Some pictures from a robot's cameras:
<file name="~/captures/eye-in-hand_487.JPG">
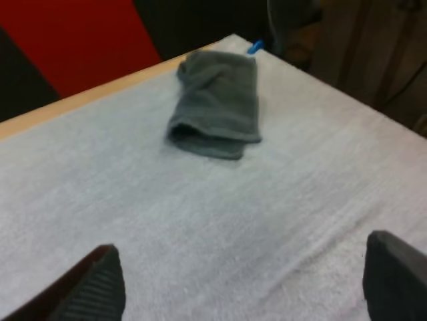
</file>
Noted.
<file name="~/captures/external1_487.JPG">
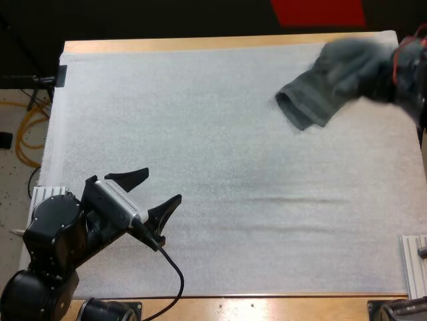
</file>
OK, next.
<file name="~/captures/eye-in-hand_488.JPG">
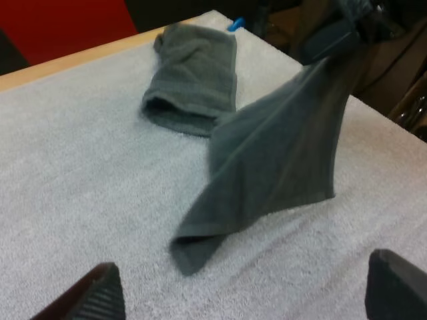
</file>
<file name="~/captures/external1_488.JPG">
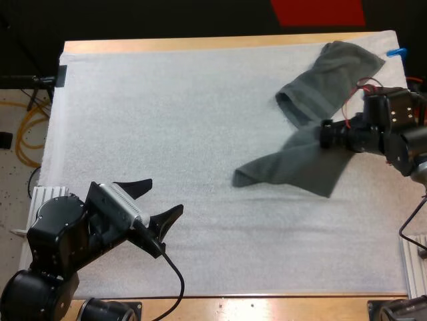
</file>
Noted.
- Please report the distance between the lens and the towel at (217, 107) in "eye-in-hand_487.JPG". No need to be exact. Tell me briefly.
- The depth is 0.66 m.
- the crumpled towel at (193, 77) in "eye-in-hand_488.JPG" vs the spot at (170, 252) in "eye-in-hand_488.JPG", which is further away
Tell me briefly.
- That's the crumpled towel at (193, 77) in "eye-in-hand_488.JPG".
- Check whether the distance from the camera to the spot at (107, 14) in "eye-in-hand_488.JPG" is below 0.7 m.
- No
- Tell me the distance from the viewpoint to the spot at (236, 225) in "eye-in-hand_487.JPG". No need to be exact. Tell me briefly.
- That's 0.51 m.
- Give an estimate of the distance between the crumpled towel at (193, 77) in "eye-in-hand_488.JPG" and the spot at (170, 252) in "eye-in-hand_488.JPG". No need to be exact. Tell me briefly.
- Roughly 0.31 m.
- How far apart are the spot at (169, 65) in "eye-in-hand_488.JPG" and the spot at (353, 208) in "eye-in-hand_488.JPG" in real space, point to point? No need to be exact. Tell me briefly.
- Around 0.35 m, point to point.
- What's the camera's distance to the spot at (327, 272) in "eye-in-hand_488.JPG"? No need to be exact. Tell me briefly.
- I'd estimate 0.45 m.
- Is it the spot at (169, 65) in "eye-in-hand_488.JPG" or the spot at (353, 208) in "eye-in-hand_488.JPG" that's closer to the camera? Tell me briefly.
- Going with the spot at (353, 208) in "eye-in-hand_488.JPG".
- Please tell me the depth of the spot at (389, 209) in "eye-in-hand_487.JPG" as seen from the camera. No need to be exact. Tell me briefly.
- Somewhere near 0.54 m.
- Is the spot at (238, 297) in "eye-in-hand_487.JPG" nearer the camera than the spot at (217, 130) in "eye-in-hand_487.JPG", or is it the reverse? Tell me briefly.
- The spot at (238, 297) in "eye-in-hand_487.JPG" is nearer.
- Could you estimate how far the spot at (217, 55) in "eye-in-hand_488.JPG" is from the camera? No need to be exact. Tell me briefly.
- Looks like 0.71 m.
